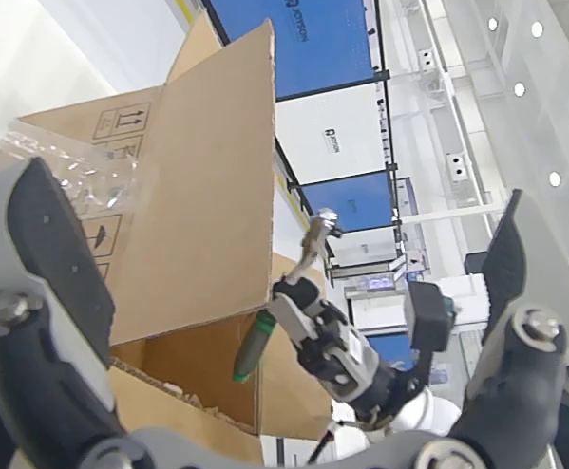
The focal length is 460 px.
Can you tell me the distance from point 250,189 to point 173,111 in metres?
0.12

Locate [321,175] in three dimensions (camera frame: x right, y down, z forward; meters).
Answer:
(0.365, -0.576, 4.357)

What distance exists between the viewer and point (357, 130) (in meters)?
3.76

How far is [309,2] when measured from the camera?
8.610ft

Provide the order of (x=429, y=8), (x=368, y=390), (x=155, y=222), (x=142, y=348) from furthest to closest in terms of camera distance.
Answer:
(x=429, y=8) → (x=142, y=348) → (x=368, y=390) → (x=155, y=222)

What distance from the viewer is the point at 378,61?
3081 millimetres

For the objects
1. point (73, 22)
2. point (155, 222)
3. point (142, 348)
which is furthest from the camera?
point (73, 22)

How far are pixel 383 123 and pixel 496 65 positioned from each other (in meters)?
4.23

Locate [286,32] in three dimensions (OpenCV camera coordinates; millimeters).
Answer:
(17, -1324, 2837)

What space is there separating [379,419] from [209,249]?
0.29m

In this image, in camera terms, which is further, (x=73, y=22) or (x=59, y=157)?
(x=73, y=22)

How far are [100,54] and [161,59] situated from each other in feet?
1.79

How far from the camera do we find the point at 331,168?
14.003 ft

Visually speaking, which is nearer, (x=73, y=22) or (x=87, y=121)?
(x=87, y=121)

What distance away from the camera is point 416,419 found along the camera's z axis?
1.470ft

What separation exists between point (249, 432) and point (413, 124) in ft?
22.27

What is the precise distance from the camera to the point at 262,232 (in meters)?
0.23

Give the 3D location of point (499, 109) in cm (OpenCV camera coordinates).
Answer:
(328.6, -189.8, 672.7)

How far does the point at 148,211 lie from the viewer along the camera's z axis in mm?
284

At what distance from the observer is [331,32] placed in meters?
2.84

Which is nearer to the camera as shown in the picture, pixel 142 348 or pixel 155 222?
pixel 155 222

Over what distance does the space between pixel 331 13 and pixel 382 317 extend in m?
4.64

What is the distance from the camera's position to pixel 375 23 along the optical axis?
9.160 ft
